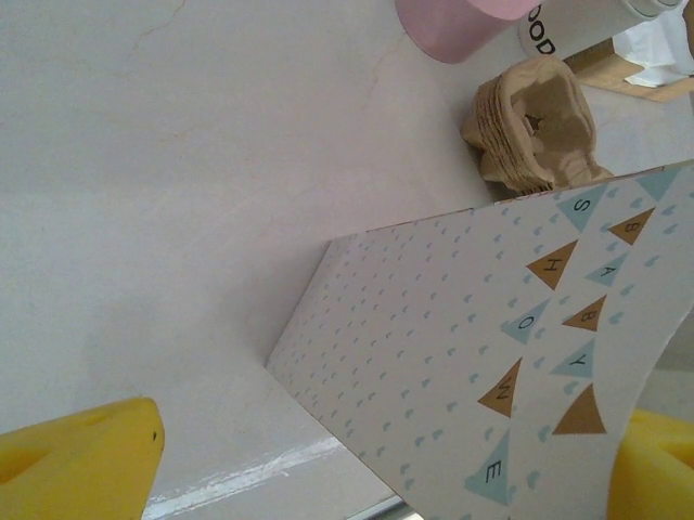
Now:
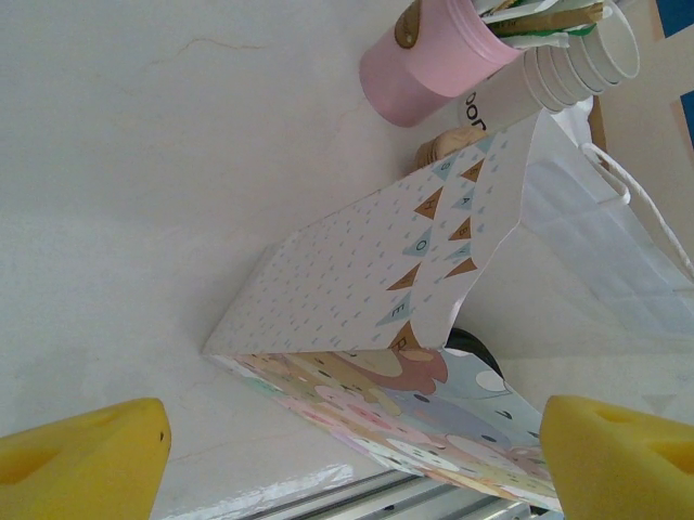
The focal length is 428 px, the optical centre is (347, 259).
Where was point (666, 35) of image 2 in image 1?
out of view
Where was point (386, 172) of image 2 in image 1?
[440, 128]
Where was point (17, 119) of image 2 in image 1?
[4, 132]
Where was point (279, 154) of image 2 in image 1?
[309, 122]
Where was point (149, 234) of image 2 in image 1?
[174, 244]
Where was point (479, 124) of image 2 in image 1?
[547, 45]
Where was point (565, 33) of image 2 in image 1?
out of view
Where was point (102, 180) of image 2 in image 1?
[112, 189]
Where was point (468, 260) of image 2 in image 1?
moved
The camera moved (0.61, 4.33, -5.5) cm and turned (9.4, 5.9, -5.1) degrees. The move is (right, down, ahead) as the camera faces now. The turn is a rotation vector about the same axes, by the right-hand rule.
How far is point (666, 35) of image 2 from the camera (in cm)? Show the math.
Match in image 1: out of view, so can't triangulate
Depth ≈ 73.9 cm
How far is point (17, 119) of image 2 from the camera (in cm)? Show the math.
Match in image 1: (4, 132)
Lens distortion: small
With the camera's turn undone = (4, 132) rotated by (-9.4, -5.9, 5.1) degrees = (-47, 164)
Disparity in x = -47 - 17 = -64 px
Pixels from centre = -47 - 347 = -394 px
Depth = (focal length * move right - pixels from centre * move ahead) / disparity = (428 * 0.61 - (-394) * (-5.5)) / (-64) = (261.08 - 2167) / (-64) = -1905.92 / (-64) = 29.8 cm
